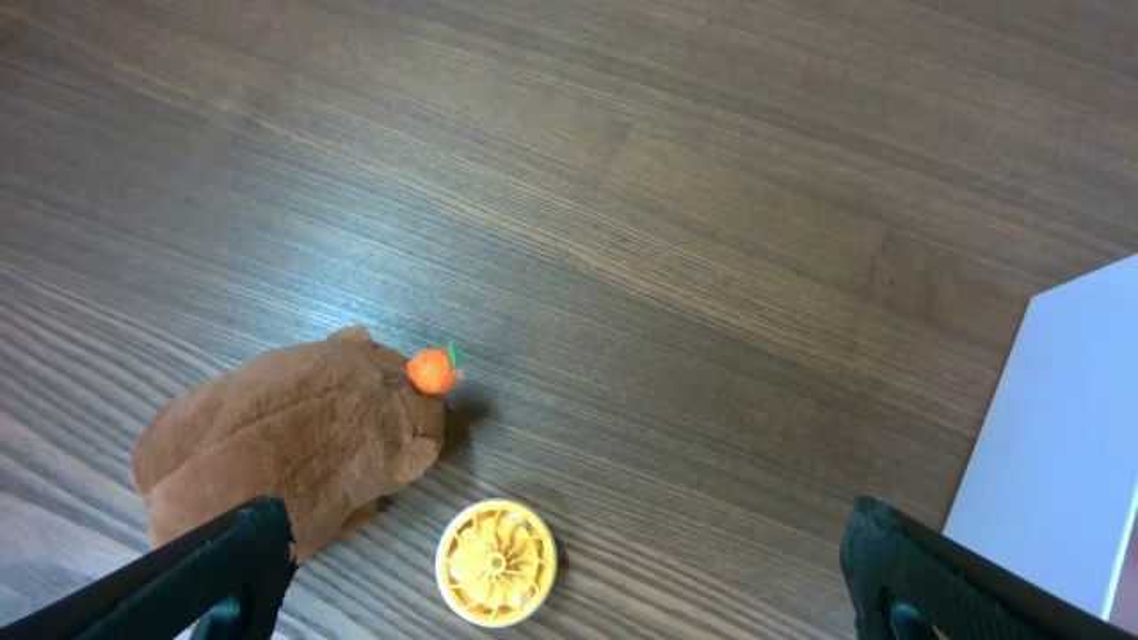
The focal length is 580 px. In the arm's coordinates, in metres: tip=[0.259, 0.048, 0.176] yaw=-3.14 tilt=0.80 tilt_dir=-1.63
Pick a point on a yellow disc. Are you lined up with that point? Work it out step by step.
Yellow disc: at (495, 560)
Spot straight below the gripper: (543, 524)
Offset right in the image ≈ -0.020 m
Offset up in the image ≈ -0.015 m
Image right, in the arm's axes = (cos(yaw), sin(yaw)) = (cos(-3.14), sin(-3.14)) = (-1.000, -0.002)
Image up, in the arm's axes = (-sin(yaw), cos(yaw)) = (0.002, -1.000)
Move = offset right × image right + offset up × image up = -0.020 × (-1.000, -0.002) + (-0.015) × (0.002, -1.000) = (0.020, 0.015) m
New position = tip + move = (0.259, 0.048) + (0.020, 0.015) = (0.279, 0.063) m
Length of the move = √(0.020² + 0.015²) = 0.025 m
Lined up (within 0.02 m)? 0.025 ≥ 0.02, so no
